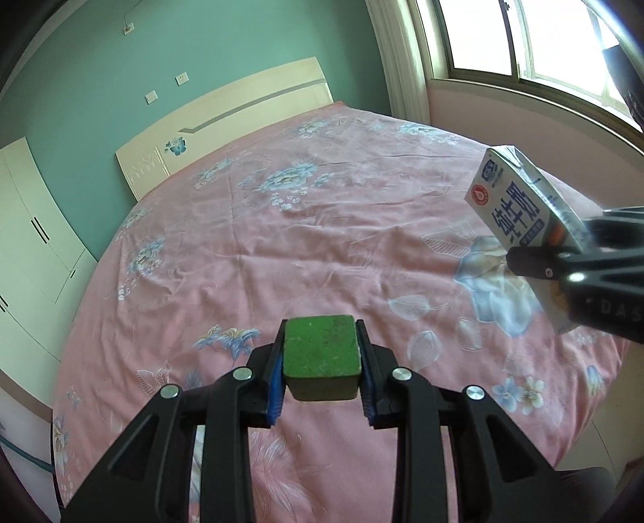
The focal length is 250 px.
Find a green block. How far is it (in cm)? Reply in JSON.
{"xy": [320, 369], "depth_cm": 8.5}
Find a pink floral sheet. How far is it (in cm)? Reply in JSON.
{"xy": [336, 209], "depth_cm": 56.5}
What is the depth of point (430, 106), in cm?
147.8
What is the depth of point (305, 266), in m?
0.472
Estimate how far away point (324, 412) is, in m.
0.271
